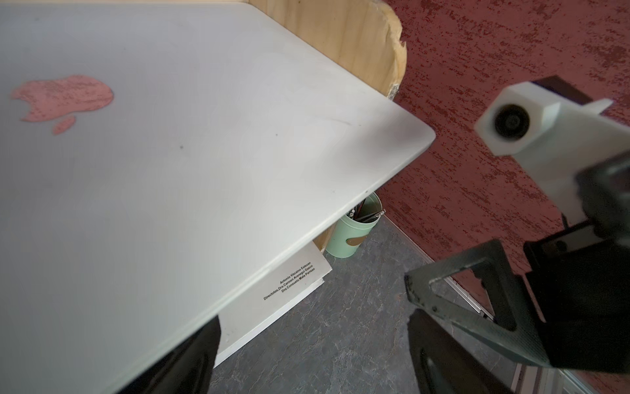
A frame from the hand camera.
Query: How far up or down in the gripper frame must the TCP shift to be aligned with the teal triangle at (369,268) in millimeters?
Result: I'd need a view that shows the teal triangle, and this one doesn't.
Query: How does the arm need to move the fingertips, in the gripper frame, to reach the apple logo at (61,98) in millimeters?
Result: Left 140 mm / up 78 mm / forward 70 mm
